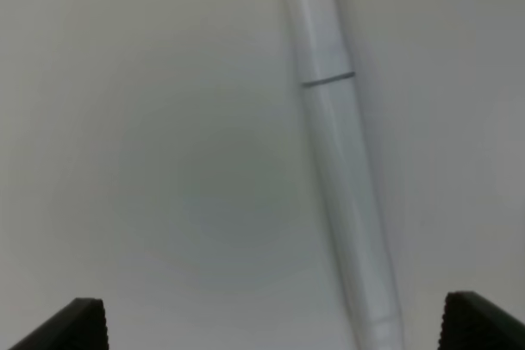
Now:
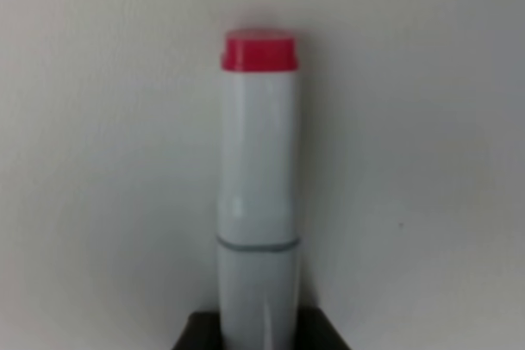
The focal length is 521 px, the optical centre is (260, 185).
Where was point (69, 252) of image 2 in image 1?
[178, 128]
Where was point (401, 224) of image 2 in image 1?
[372, 103]
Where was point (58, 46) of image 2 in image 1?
out of view
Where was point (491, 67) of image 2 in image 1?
[404, 3]
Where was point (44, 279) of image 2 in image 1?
[163, 148]
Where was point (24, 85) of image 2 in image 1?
[156, 21]
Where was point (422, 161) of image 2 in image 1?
[378, 61]
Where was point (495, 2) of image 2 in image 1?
out of view
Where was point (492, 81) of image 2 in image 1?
[406, 11]
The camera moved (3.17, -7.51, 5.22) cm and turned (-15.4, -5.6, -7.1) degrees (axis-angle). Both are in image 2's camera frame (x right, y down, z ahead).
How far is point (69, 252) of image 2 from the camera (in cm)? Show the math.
Match in image 1: (178, 128)
Lens distortion: small
Without the rotation = (178, 128) rotated by (15.4, 5.6, 7.1) degrees = (243, -27)
Parallax in y = -27 - 252 = -279 px
Pixels from centre = -27 - 185 = -212 px
Depth = (focal length * move down - pixels from centre * move ahead) / parallax = (521 * (-7.51) - (-212) * 5.22) / (-279) = (-3912.71 - (-1106.64)) / (-279) = -2806.07 / (-279) = 10.1 cm
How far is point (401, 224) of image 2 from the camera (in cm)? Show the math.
Match in image 1: (372, 103)
Lens distortion: small
Without the rotation = (372, 103) rotated by (15.4, 5.6, 7.1) degrees = (458, -35)
Parallax in y = -35 - 224 = -259 px
Pixels from centre = -35 - 185 = -220 px
Depth = (focal length * move down - pixels from centre * move ahead) / parallax = (521 * (-7.51) - (-220) * 5.22) / (-259) = (-3912.71 - (-1148.4)) / (-259) = -2764.31 / (-259) = 10.7 cm
